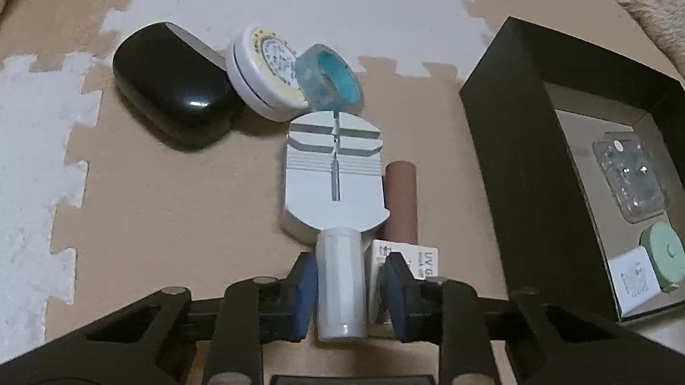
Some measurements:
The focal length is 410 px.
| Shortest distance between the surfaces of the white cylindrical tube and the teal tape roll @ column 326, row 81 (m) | 0.070 |
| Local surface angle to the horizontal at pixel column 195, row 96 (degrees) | 17 |
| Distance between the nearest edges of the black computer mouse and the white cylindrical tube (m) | 0.071 |
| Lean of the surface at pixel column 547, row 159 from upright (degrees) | 0 |
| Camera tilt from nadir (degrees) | 31 |
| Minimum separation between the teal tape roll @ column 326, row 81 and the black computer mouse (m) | 0.031 |
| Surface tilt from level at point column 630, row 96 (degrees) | 87 |
